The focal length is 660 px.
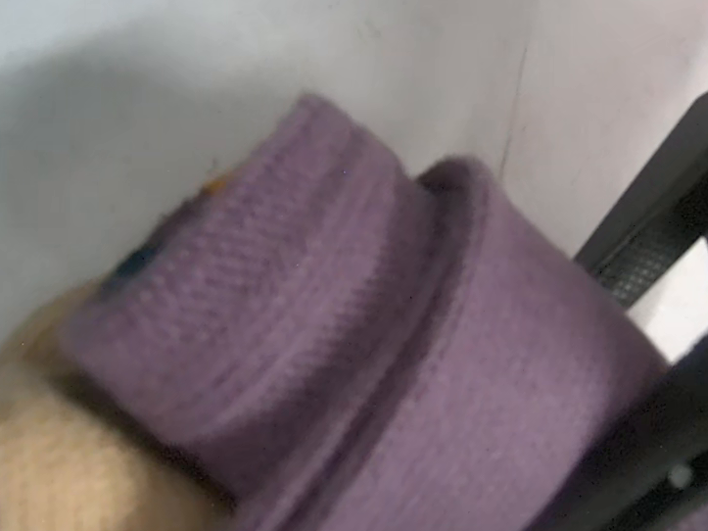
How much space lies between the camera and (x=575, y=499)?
0.073 metres

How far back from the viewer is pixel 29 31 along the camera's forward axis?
9.5 cm

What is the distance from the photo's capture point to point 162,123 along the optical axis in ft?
0.333

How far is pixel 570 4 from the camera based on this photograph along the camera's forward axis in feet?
0.541

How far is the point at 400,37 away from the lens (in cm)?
13.0

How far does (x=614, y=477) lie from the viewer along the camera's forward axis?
72 millimetres

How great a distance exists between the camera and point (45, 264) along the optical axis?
9.0cm

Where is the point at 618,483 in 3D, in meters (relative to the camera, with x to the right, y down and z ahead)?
(0.030, 0.023, 0.071)

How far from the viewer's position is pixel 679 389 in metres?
0.074

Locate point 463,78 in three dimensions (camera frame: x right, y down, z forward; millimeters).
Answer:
(24, -37, 138)

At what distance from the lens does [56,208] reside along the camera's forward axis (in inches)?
3.61
